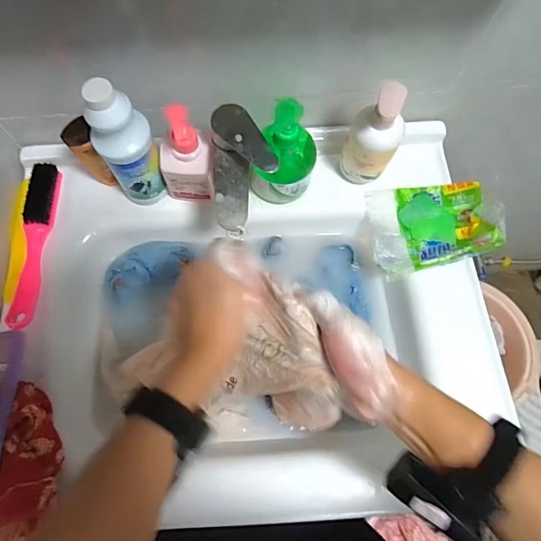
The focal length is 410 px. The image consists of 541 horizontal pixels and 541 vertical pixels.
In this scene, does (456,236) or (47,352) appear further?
(456,236)

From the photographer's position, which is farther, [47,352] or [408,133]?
[408,133]

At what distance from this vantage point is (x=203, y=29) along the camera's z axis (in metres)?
0.489

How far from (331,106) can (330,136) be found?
4.1 cm

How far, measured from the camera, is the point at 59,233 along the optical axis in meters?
0.527

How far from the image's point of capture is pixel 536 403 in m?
1.250

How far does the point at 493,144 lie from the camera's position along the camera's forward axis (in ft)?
3.809

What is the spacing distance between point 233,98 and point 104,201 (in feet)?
0.752

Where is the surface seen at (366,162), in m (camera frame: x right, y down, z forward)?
(0.117, -0.135, 0.504)

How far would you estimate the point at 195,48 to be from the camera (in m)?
0.500

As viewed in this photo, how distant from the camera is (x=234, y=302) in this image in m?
0.356

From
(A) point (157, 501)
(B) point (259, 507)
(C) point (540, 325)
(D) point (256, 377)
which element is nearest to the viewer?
(A) point (157, 501)

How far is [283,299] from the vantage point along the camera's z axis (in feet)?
1.111

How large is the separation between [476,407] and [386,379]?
253 mm

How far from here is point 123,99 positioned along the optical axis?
391 millimetres

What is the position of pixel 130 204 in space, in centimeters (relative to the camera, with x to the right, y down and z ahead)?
(-19.4, -9.2, 54.6)

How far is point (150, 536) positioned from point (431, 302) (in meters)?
0.403

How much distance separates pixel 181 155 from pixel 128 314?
232 mm

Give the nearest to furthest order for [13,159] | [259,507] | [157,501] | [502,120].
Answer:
1. [157,501]
2. [259,507]
3. [13,159]
4. [502,120]

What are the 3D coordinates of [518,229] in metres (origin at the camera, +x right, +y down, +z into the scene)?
(0.698, -0.121, 1.199)

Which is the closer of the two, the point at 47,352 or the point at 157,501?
the point at 157,501

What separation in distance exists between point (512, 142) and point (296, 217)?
2.710 ft

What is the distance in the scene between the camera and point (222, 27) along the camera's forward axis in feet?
1.631
